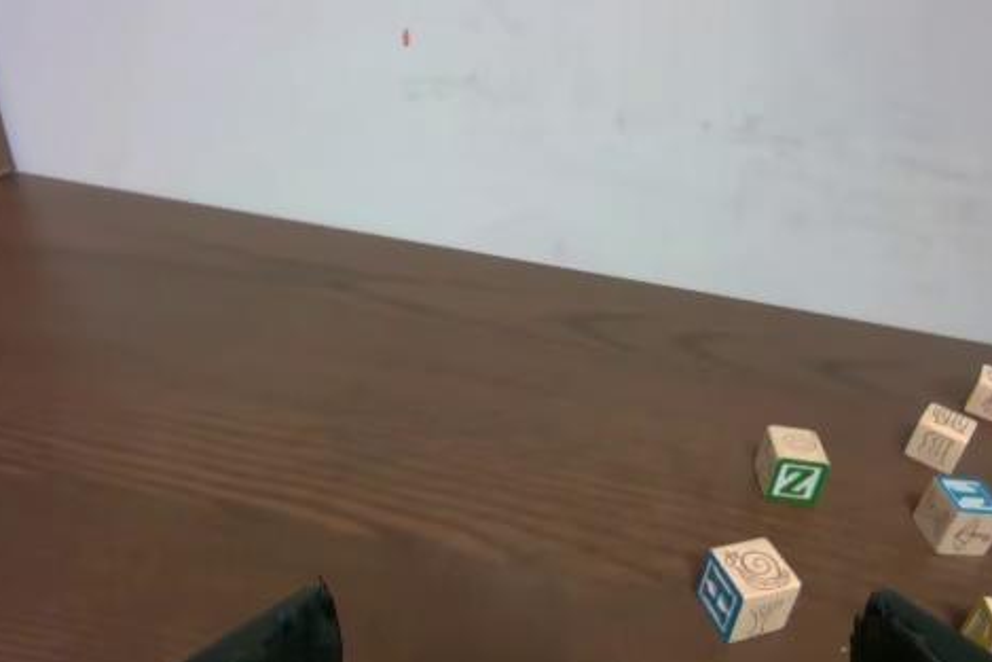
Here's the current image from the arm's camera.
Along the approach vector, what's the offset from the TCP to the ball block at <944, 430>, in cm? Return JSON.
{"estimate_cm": 29.4}
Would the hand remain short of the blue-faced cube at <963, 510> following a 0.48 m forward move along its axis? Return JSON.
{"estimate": false}
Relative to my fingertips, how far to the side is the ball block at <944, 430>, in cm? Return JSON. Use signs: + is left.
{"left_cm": -21.2}
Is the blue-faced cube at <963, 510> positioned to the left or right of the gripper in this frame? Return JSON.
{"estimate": "right"}
